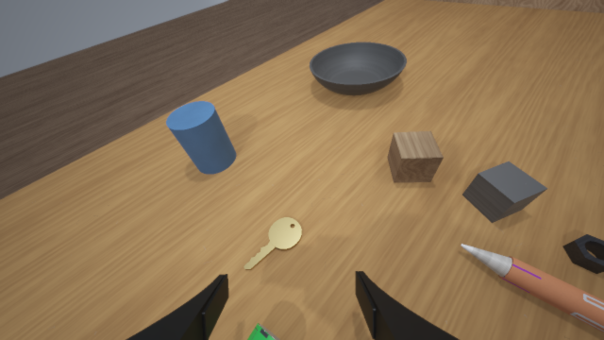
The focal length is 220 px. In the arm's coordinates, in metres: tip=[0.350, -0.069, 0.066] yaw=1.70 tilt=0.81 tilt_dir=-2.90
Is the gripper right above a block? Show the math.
Block: at (413, 157)
Where the gripper would land if it went straight down: (301, 300)
Error right in the image ≈ 0.094 m
Error up in the image ≈ 0.091 m
Image right, in the arm's axes = (cos(yaw), sin(yaw)) = (cos(1.70), sin(1.70)) = (-0.129, 0.992)
Image up, in the arm's axes = (-sin(yaw), cos(yaw)) = (-0.992, -0.129)
Move = error right * image right + error up * image up = 0.094 * (-0.129, 0.992) + 0.091 * (-0.992, -0.129) = (-0.102, 0.082) m
Goal = tip + move = (0.350, -0.069) + (-0.102, 0.082) = (0.248, 0.013) m
Length of the move = sqrt((-0.102)^2 + 0.082^2) = 0.131 m
Lined up (within 0.02 m)? 0.131 >= 0.02, so no
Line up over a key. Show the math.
Key: at (278, 240)
Where the gripper would land if it went straight down: (301, 300)
Error right in the image ≈ -0.017 m
Error up in the image ≈ 0.042 m
Image right, in the arm's axes = (cos(yaw), sin(yaw)) = (cos(1.70), sin(1.70)) = (-0.129, 0.992)
Image up, in the arm's axes = (-sin(yaw), cos(yaw)) = (-0.992, -0.129)
Move = error right * image right + error up * image up = -0.017 * (-0.129, 0.992) + 0.042 * (-0.992, -0.129) = (-0.039, -0.022) m
Goal = tip + move = (0.350, -0.069) + (-0.039, -0.022) = (0.311, -0.091) m
Length of the move = sqrt((-0.039)^2 + (-0.022)^2) = 0.045 m
Lined up before moving (within 0.02 m)? 0.045 >= 0.02, so no
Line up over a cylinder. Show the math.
Cylinder: at (202, 136)
Where the gripper would land if it went straight down: (301, 300)
Error right in the image ≈ -0.083 m
Error up in the image ≈ 0.124 m
Image right, in the arm's axes = (cos(yaw), sin(yaw)) = (cos(1.70), sin(1.70)) = (-0.129, 0.992)
Image up, in the arm's axes = (-sin(yaw), cos(yaw)) = (-0.992, -0.129)
Move = error right * image right + error up * image up = -0.083 * (-0.129, 0.992) + 0.124 * (-0.992, -0.129) = (-0.112, -0.098) m
Goal = tip + move = (0.350, -0.069) + (-0.112, -0.098) = (0.238, -0.167) m
Length of the move = sqrt((-0.112)^2 + (-0.098)^2) = 0.149 m
Lined up before moving (within 0.02 m)? 0.149 >= 0.02, so no
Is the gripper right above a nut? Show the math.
Nut: at (583, 257)
Where the gripper would land if it went straight down: (301, 300)
Error right in the image ≈ 0.177 m
Error up in the image ≈ 0.015 m
Image right, in the arm's axes = (cos(yaw), sin(yaw)) = (cos(1.70), sin(1.70)) = (-0.129, 0.992)
Image up, in the arm's axes = (-sin(yaw), cos(yaw)) = (-0.992, -0.129)
Move = error right * image right + error up * image up = 0.177 * (-0.129, 0.992) + 0.015 * (-0.992, -0.129) = (-0.038, 0.174) m
Goal = tip + move = (0.350, -0.069) + (-0.038, 0.174) = (0.312, 0.105) m
Length of the move = sqrt((-0.038)^2 + 0.174^2) = 0.178 m
Lined up (within 0.02 m)? 0.178 >= 0.02, so no
